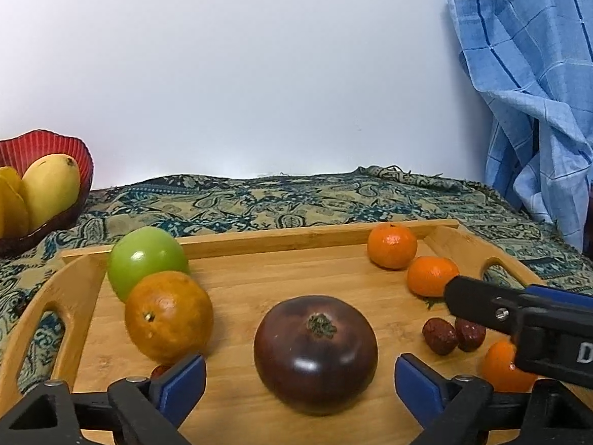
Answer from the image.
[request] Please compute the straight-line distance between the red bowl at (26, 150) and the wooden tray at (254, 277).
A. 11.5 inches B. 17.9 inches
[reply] B. 17.9 inches
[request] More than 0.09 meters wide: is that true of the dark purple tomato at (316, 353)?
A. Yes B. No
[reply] B. No
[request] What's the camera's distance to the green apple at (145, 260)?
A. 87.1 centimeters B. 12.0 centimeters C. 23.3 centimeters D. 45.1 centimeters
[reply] C. 23.3 centimeters
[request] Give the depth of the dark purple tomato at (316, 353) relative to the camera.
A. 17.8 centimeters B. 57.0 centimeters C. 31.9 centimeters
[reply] A. 17.8 centimeters
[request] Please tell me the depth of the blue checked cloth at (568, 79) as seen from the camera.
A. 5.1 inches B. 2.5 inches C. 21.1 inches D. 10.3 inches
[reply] C. 21.1 inches
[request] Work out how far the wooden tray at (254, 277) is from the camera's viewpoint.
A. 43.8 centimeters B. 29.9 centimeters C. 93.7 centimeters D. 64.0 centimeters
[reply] B. 29.9 centimeters
